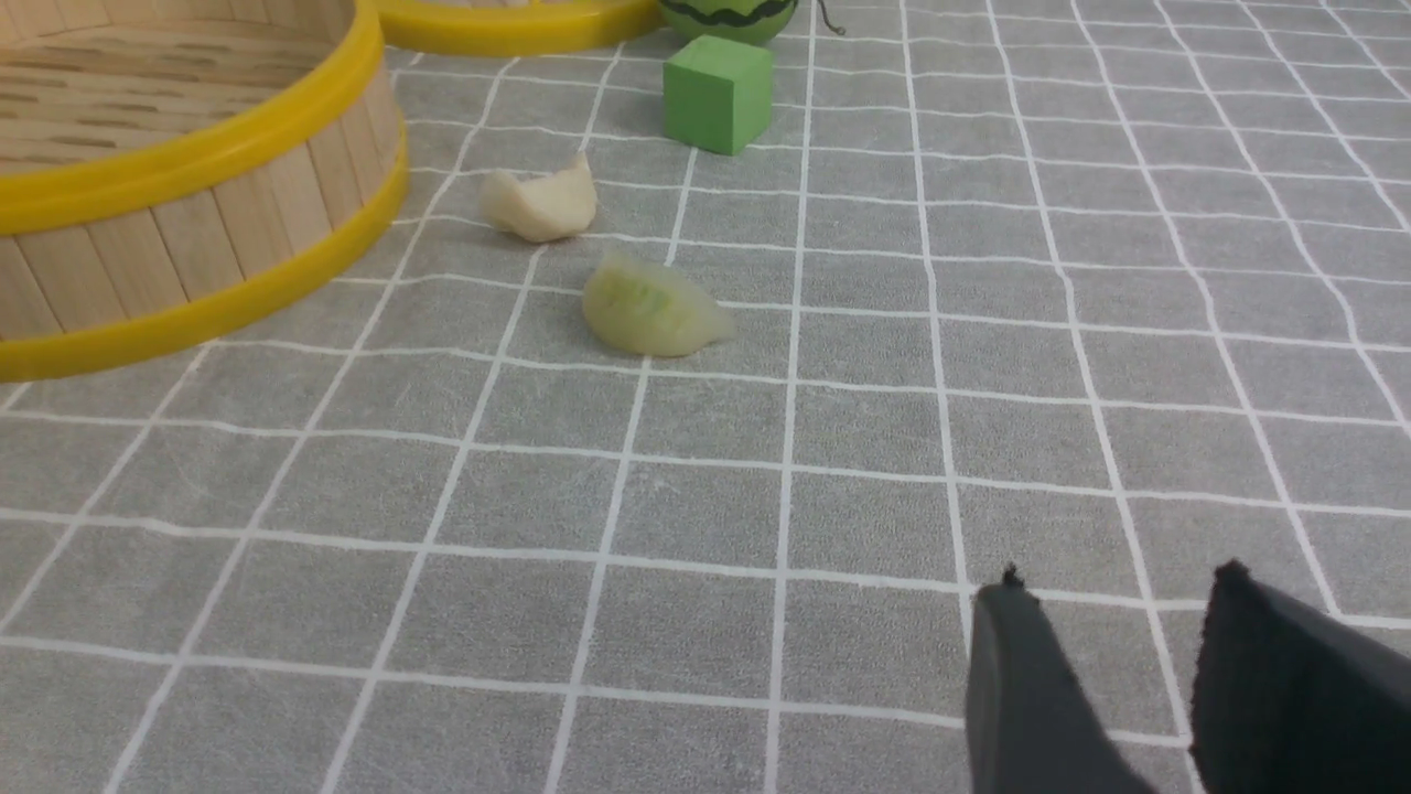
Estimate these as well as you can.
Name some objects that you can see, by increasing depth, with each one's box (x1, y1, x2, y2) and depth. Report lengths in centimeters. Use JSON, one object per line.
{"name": "round wooden basket", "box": [0, 0, 408, 382], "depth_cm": 30.8}
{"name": "pale green vegetable piece", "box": [583, 251, 735, 357], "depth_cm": 33.2}
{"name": "green cube", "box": [664, 35, 773, 155], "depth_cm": 42.9}

